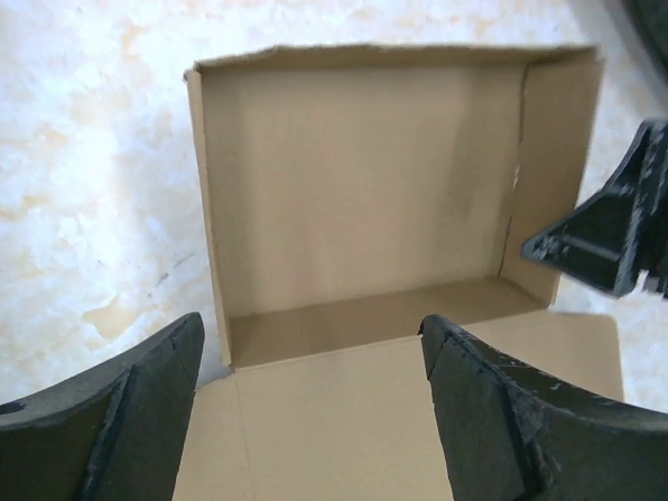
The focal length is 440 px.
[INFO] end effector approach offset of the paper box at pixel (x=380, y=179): 0.19 m
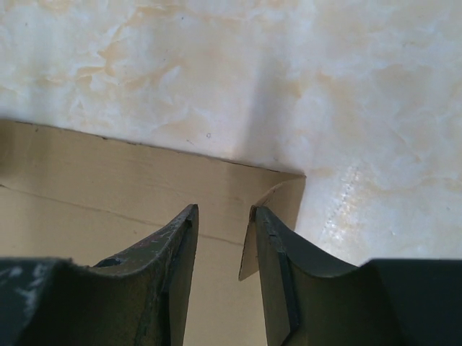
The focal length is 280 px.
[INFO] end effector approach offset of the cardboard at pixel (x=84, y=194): 0.05 m
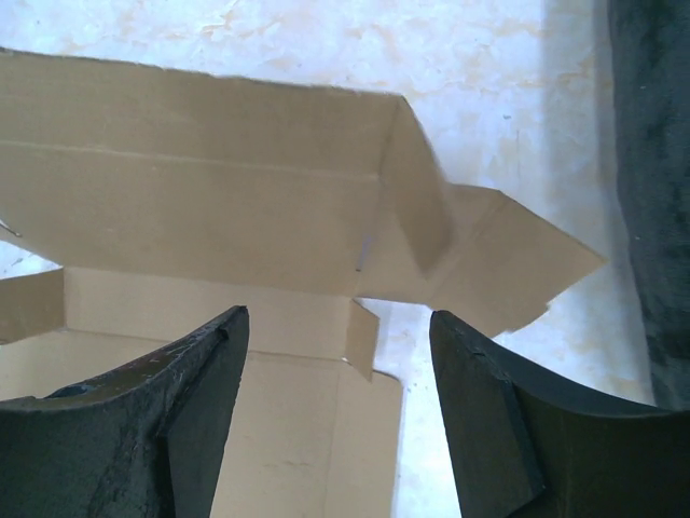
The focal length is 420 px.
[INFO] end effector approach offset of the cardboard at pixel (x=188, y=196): 0.11 m
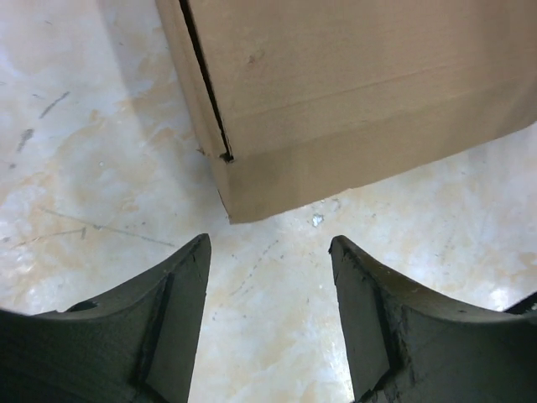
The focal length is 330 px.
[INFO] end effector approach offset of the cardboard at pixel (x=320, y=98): 0.05 m
